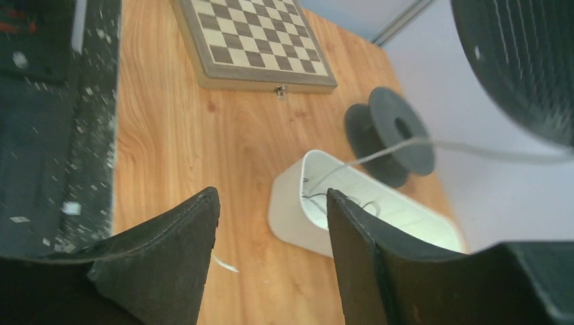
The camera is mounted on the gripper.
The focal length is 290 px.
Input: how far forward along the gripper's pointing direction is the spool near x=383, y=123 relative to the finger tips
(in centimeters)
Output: 31.0 cm
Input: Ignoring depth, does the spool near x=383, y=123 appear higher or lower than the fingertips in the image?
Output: Higher
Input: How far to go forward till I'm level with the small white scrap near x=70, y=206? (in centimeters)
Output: 5.6 cm
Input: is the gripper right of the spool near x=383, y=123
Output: No
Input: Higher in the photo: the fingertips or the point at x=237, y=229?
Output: The fingertips
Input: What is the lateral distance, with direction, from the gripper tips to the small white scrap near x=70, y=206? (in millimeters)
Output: 193 mm left
